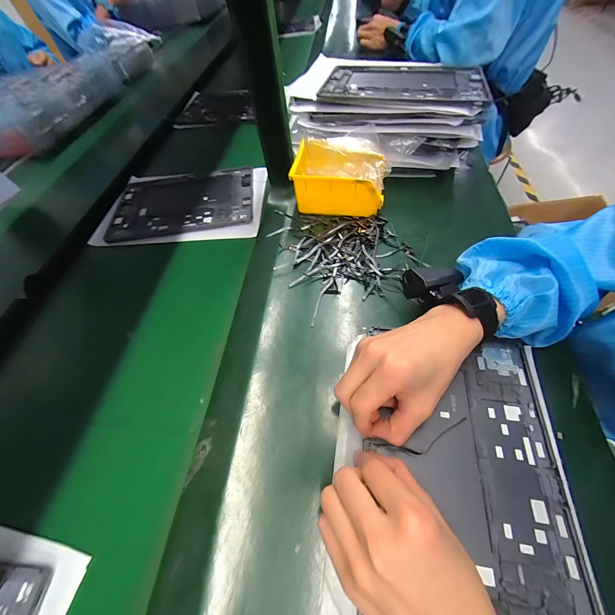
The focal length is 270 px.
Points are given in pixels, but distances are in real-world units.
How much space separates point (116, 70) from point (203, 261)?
87.8cm

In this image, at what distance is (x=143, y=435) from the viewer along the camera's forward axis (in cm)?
34.0

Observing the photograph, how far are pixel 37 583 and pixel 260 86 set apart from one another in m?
0.57

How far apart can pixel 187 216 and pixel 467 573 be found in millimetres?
546

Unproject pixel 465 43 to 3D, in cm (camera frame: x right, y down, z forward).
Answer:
(39.2, -65.5, 66.8)

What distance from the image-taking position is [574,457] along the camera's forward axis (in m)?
0.29

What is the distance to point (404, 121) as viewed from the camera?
424mm

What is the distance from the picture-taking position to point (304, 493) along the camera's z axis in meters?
0.25

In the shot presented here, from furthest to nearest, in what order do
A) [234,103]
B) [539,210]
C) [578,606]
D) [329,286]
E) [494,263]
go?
1. [539,210]
2. [234,103]
3. [329,286]
4. [494,263]
5. [578,606]

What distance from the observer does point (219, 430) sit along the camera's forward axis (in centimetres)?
27.3

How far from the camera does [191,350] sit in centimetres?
39.8

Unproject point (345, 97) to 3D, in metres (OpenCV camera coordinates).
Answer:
(0.060, -0.333, 0.427)

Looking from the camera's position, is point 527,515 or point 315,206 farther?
point 315,206

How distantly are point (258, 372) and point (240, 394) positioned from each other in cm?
3.0

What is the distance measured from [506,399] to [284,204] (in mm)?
410

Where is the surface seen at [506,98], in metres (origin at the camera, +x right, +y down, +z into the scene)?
(0.592, -0.621, 0.802)

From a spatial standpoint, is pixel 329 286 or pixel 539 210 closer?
pixel 329 286

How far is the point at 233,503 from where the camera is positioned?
9.49 inches

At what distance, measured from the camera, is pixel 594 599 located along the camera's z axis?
197 millimetres

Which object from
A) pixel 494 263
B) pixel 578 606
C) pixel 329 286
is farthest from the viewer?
pixel 329 286

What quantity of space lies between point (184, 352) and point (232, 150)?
0.57 metres

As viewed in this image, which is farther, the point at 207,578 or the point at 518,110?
the point at 518,110

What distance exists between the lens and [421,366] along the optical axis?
8.73 inches
